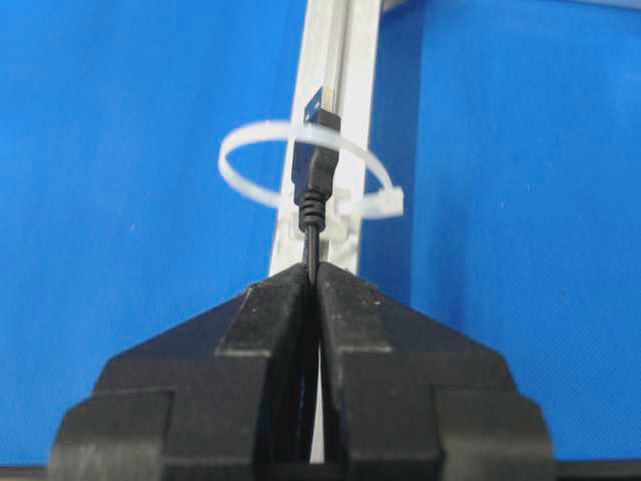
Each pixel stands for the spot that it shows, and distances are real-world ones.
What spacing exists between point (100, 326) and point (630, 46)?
262 millimetres

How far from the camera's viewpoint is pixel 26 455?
211 millimetres

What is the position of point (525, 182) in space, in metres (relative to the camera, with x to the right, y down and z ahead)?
(0.085, -0.027, 0.266)

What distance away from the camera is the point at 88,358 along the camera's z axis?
226 millimetres

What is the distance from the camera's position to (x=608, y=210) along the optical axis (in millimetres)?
263

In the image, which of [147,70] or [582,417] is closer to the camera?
[582,417]

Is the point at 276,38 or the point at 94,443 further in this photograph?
the point at 276,38

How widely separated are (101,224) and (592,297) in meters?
0.189

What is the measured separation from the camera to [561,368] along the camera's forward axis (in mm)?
234

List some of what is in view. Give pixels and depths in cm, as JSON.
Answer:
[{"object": "plug", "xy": [312, 165], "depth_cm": 15.2}]

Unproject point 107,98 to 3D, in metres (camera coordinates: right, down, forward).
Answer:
(-0.088, -0.064, 0.274)

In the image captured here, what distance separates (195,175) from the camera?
0.852ft

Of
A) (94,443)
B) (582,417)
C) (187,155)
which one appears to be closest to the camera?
(94,443)

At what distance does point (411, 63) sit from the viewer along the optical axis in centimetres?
29.0

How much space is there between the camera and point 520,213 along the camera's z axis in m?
0.260

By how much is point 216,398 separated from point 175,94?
0.707 feet

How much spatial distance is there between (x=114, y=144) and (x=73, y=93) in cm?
3.2

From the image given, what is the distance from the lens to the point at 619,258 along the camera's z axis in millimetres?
254
